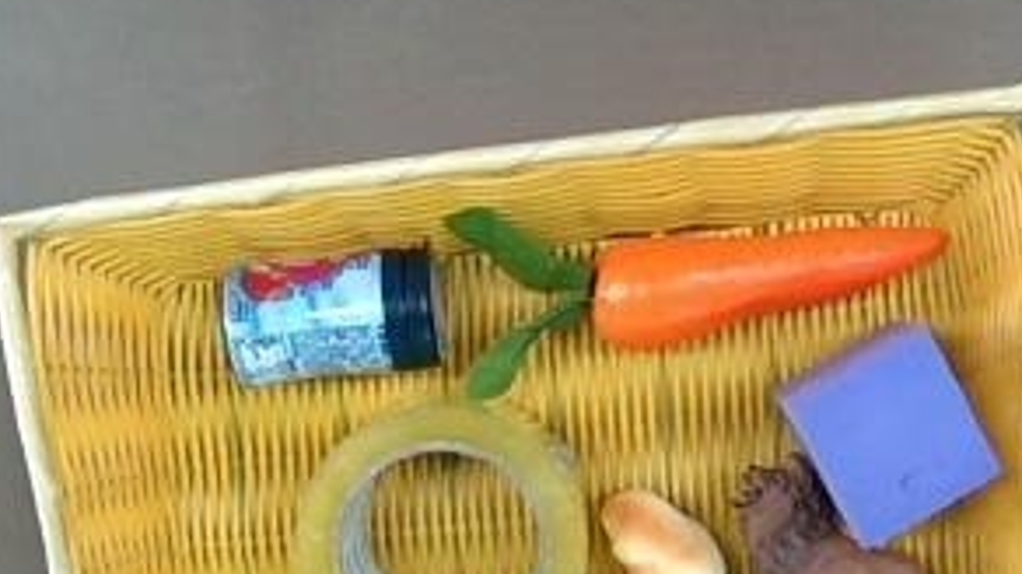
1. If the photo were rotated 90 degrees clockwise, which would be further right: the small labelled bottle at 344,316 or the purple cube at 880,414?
the small labelled bottle
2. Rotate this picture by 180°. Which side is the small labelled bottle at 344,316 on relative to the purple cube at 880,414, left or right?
right
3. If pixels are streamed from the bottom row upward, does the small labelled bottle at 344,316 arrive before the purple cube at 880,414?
no
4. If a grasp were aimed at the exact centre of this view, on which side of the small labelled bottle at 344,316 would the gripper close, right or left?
right
